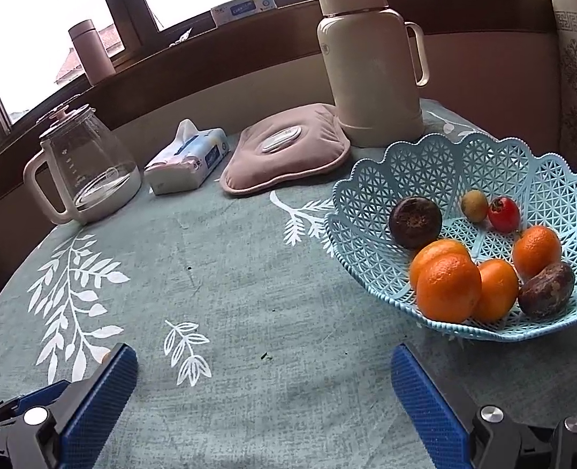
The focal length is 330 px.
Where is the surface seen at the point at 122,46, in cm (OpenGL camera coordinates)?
(-41.2, 49.6, -66.9)

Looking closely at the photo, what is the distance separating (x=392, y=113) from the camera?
0.397m

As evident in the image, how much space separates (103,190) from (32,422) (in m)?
0.536

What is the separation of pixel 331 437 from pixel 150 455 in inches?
4.50

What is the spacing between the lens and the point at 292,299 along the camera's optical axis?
24.5 centimetres

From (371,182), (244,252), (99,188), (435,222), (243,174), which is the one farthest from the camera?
(99,188)

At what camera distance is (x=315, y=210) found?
1.083ft

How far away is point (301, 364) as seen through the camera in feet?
0.647

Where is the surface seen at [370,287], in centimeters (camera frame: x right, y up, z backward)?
(4.4, -2.8, -17.2)

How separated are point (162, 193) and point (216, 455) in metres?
0.421

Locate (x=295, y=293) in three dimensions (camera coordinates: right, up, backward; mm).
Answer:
(5, -45, -249)

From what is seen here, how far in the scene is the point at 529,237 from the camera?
0.178 metres

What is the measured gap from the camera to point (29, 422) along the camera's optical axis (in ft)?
0.177

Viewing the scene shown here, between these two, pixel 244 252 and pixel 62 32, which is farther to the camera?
pixel 62 32

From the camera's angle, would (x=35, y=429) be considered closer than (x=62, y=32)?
Yes

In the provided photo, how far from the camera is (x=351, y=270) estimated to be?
177 mm

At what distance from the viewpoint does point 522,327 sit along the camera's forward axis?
15.2 centimetres

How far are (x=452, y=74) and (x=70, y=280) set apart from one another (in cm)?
82.5

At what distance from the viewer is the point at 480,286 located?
0.508 feet

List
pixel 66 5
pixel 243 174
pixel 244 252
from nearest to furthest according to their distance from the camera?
pixel 244 252, pixel 243 174, pixel 66 5

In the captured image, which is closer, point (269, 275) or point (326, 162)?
point (269, 275)

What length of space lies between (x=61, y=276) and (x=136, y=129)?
39.9 cm

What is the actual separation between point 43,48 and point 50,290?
2.522 feet
